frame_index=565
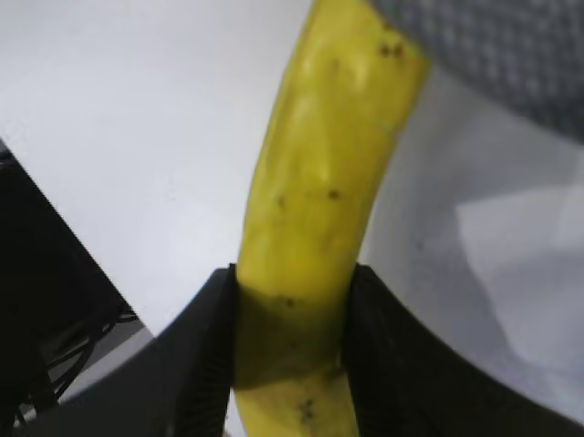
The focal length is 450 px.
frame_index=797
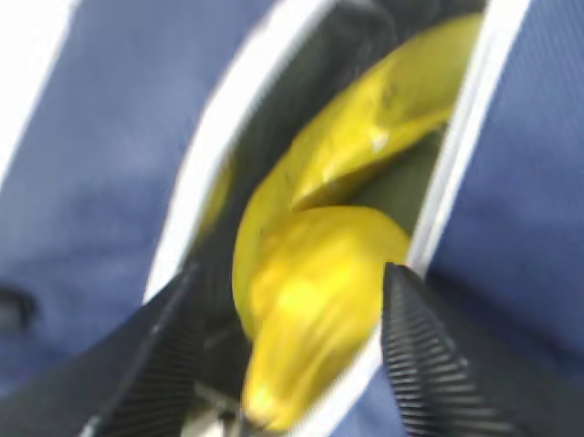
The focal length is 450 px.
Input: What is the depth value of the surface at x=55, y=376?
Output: I'd say 7.2cm.
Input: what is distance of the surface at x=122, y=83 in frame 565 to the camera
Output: Roughly 17.9cm.
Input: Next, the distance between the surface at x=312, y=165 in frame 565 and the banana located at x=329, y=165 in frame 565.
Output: They're about 0.3cm apart.
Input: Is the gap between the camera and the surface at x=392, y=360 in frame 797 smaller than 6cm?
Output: No.
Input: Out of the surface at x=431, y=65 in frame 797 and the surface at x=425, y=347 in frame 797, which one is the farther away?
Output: That would be the surface at x=431, y=65 in frame 797.
